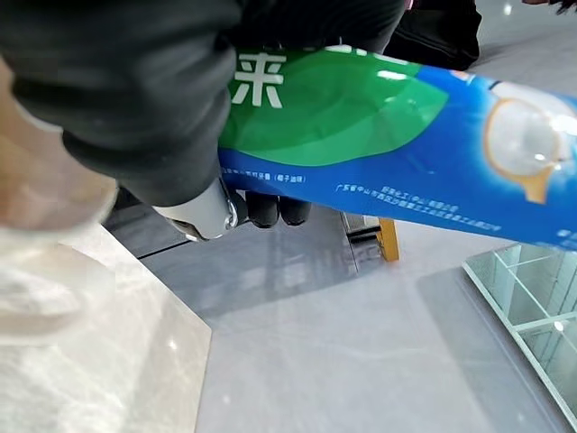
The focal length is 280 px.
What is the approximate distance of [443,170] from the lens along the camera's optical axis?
0.291 ft

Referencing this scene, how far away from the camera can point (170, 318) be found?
0.303 meters

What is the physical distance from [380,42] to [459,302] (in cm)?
32.8

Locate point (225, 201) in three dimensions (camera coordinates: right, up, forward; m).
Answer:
(-0.017, 0.011, 0.102)

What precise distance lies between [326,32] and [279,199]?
6.3 cm

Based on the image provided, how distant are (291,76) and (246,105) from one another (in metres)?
0.015

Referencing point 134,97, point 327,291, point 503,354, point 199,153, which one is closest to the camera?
point 134,97

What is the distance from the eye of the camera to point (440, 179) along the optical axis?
0.091m

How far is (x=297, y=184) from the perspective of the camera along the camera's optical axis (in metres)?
0.098

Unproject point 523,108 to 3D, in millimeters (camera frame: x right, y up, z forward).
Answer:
(68, 34, 77)

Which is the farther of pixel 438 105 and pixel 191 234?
pixel 191 234

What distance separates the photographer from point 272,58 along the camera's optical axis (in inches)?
3.05

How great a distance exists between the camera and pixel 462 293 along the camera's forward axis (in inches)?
13.03

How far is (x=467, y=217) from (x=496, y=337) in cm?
26.6

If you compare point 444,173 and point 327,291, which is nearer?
point 444,173

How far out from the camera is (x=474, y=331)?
29.5cm

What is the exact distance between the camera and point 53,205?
0.389ft

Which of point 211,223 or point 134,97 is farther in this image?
point 211,223

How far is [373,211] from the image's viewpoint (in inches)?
4.14

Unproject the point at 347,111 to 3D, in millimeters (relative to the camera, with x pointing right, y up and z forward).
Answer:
(22, 36, 85)

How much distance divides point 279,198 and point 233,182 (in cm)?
3.0

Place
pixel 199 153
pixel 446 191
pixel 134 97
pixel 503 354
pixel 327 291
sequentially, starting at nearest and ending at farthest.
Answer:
pixel 134 97 < pixel 199 153 < pixel 446 191 < pixel 503 354 < pixel 327 291

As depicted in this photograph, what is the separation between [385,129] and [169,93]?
0.062 metres
